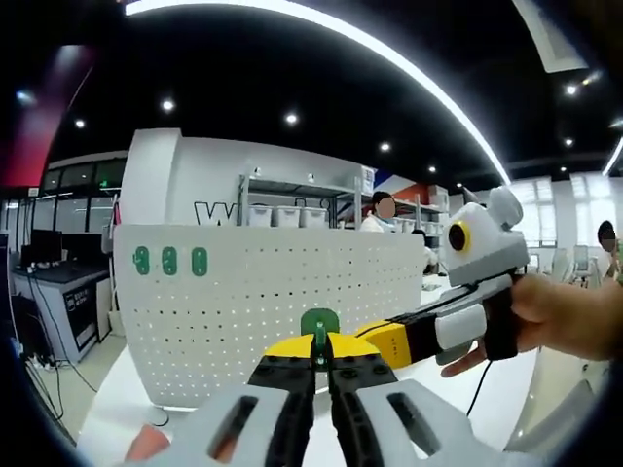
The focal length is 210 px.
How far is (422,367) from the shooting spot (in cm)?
42.9

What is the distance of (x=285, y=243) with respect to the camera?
35.1 centimetres

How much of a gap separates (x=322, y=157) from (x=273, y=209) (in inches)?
59.00

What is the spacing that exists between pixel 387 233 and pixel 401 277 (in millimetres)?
125

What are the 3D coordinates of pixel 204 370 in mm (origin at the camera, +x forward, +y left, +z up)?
(272, 201, -237)

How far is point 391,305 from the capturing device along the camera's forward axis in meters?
0.473

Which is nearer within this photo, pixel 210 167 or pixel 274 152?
pixel 210 167

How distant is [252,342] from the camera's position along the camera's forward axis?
1.040ft

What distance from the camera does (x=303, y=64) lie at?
63.69 inches

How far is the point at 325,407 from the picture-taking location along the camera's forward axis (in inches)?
12.66

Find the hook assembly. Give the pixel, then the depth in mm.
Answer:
(318, 326), 119 mm

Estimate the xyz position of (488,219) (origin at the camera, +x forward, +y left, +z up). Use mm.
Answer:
(117, -131, 14)

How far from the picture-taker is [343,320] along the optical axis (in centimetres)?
40.3

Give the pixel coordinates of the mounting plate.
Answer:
[274,302]

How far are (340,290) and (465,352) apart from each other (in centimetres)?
31.3

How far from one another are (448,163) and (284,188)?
364.0 centimetres

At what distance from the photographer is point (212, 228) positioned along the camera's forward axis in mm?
295

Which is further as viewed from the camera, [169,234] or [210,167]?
[210,167]

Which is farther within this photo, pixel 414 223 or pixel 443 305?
pixel 414 223
